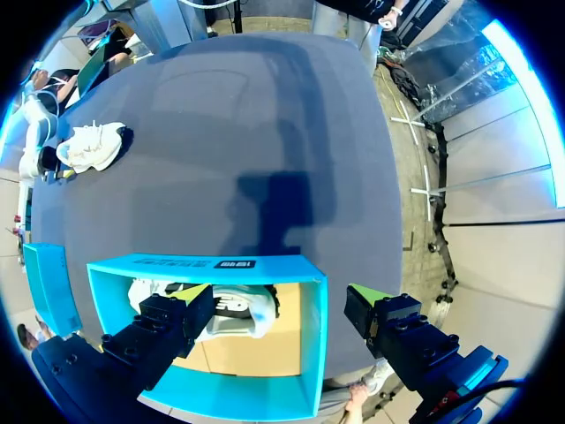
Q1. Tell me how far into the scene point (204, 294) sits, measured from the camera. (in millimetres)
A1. ~93mm

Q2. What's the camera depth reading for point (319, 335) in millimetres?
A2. ~199mm

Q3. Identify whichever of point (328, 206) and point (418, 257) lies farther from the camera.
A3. point (418, 257)

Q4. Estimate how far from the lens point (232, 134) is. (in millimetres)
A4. ~339mm

